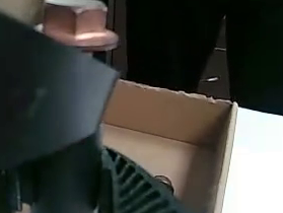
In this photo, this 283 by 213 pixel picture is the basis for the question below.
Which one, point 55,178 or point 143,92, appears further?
point 143,92

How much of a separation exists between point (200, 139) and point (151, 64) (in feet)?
1.687

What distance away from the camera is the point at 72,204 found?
131 millimetres

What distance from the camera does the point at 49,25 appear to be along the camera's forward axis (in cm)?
11.5

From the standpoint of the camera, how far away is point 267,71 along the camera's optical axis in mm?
836

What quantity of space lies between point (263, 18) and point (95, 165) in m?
0.702

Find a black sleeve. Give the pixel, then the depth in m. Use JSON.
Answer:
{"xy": [64, 211], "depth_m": 0.132}

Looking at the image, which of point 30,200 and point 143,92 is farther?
point 143,92

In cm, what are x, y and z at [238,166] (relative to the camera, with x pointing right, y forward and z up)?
(8.1, 40.2, -5.1)

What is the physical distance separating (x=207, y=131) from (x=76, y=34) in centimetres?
30.8

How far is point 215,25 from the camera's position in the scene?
2.834ft

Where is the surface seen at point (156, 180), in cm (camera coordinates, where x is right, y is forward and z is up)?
(0.4, 12.0, -1.9)

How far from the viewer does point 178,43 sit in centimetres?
87.6

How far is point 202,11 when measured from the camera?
2.693 feet

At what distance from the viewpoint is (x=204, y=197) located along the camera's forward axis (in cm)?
36.6

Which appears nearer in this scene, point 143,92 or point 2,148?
point 2,148

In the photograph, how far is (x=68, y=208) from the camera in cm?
13.1

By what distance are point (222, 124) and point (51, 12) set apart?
30.3 centimetres
